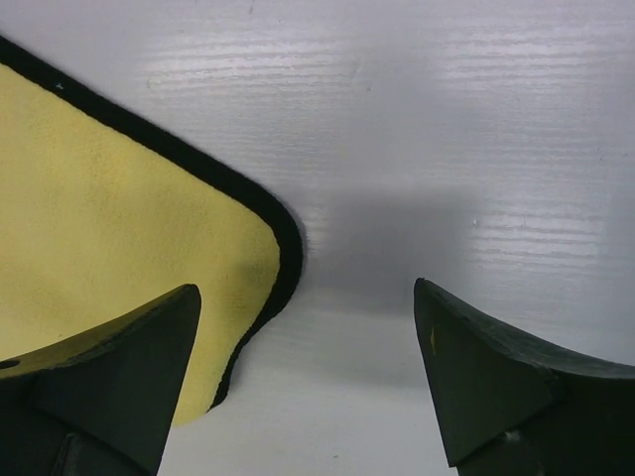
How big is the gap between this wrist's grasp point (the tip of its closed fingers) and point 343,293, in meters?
0.03

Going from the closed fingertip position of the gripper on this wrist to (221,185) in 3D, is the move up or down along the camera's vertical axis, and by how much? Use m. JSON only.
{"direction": "up", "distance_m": 0.042}

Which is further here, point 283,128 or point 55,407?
point 283,128

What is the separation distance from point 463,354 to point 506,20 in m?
0.11

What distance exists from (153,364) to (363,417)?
0.12 metres

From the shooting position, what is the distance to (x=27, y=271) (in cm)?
19.4

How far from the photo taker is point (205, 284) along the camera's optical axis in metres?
0.18

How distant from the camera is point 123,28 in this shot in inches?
5.77

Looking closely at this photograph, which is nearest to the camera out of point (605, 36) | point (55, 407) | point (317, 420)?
point (55, 407)

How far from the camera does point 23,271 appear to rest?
19.5 cm

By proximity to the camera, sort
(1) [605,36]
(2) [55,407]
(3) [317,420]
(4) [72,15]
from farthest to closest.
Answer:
(3) [317,420]
(4) [72,15]
(1) [605,36]
(2) [55,407]

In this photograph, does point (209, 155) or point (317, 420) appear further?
point (317, 420)

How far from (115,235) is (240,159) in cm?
7.1

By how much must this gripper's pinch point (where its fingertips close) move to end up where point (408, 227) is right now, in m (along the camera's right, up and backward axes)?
(0.040, 0.024, -0.005)

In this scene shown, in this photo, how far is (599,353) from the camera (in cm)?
15.9

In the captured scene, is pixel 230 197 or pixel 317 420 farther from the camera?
pixel 317 420

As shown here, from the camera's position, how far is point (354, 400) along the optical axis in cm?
18.9

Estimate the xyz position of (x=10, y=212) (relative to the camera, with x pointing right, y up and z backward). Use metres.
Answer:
(-0.146, 0.013, -0.183)

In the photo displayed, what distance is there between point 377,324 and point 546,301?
0.07 m

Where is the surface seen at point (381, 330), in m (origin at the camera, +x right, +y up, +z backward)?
(0.027, -0.040, -0.173)

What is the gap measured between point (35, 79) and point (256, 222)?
0.11 meters

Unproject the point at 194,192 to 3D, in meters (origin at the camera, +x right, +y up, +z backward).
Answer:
(-0.052, 0.020, -0.164)

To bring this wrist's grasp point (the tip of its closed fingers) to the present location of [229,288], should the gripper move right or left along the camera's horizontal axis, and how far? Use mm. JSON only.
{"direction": "left", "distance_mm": 35}

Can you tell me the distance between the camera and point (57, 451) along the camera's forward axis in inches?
2.73

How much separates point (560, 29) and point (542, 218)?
63 mm

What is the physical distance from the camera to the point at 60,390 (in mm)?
70

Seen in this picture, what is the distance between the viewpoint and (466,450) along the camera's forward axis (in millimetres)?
97
